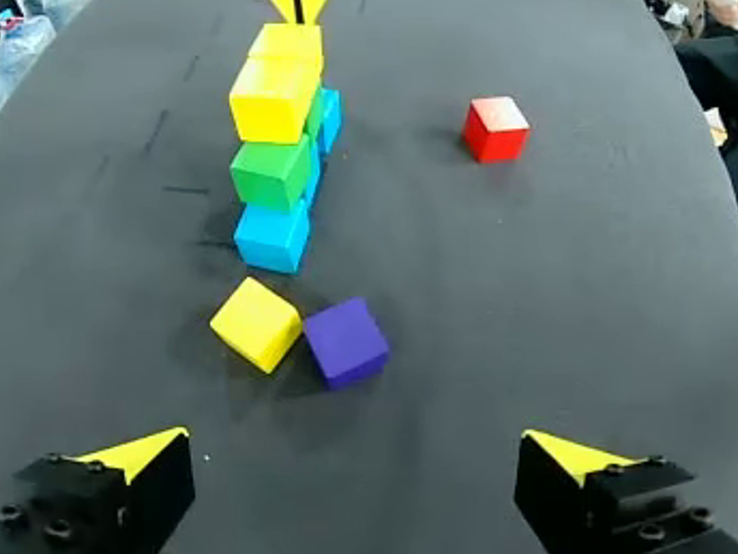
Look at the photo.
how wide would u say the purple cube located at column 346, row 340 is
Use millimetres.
32
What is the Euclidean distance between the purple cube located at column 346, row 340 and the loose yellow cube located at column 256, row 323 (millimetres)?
42
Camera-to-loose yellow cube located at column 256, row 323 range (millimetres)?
204
